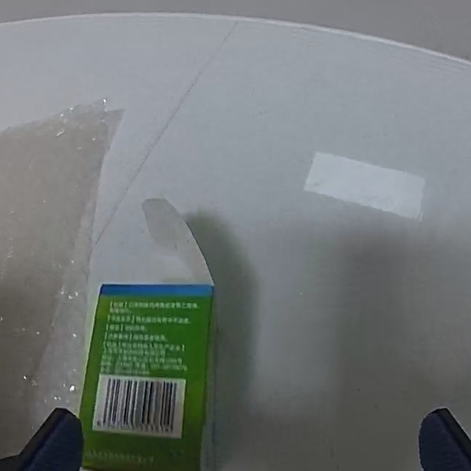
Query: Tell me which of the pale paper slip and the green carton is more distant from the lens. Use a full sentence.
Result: Of the pale paper slip and the green carton, the one farther from the camera is the pale paper slip.
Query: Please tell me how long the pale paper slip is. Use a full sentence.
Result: The actual length of the pale paper slip is close to 0.068 m.
